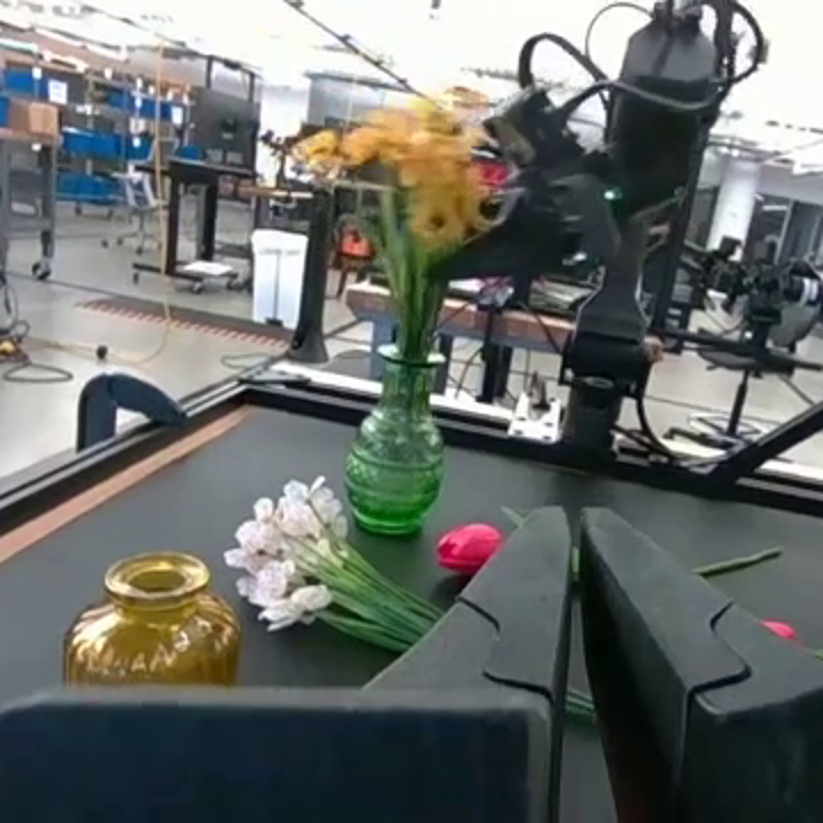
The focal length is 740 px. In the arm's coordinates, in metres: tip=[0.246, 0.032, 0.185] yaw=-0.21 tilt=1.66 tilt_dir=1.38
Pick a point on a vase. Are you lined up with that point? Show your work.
Vase: pixel (154, 636)
Spot straight below the gripper: below the picture
Error right in the picture ≈ -0.124 m
Error up in the picture ≈ 0.136 m
Picture right, in the arm's axes = (cos(yaw), sin(yaw)) = (cos(-0.21), sin(-0.21)) = (0.978, -0.208)
Picture up, in the arm's axes = (-sin(yaw), cos(yaw)) = (0.208, 0.978)
Move = error right × picture right + error up × picture up = -0.124 × (0.978, -0.208) + 0.136 × (0.208, 0.978) = (-0.093, 0.159) m
Goal = tip + move = (0.246, 0.032) + (-0.093, 0.159) = (0.153, 0.191) m
Length of the move = √((-0.093)² + 0.159²) = 0.184 m
Lined up (within 0.02 m)? 0.184 ≥ 0.02, so no
